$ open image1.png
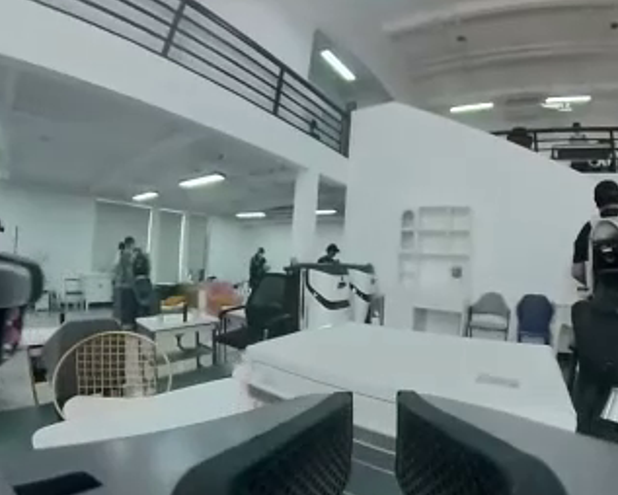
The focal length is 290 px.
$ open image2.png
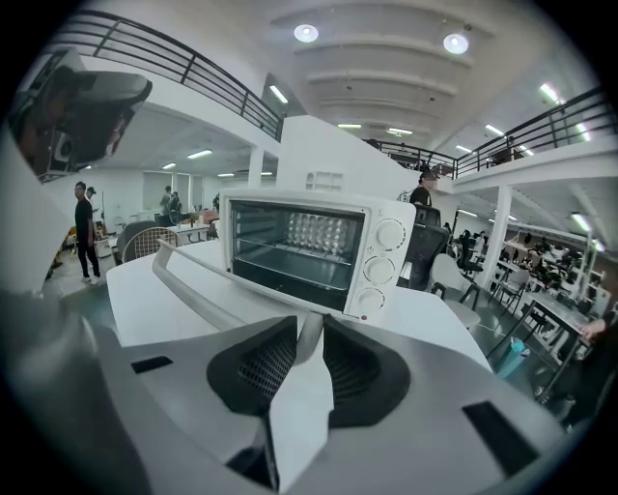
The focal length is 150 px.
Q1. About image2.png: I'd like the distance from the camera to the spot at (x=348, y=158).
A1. About 3.3 metres

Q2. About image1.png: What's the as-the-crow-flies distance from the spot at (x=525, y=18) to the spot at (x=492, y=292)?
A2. About 5.5 metres

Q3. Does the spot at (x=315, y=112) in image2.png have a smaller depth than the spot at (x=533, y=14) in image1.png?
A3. No

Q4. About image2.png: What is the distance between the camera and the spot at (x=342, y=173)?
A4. About 3.4 metres

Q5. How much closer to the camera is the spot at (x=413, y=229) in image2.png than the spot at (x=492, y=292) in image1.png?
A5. 2.0 metres

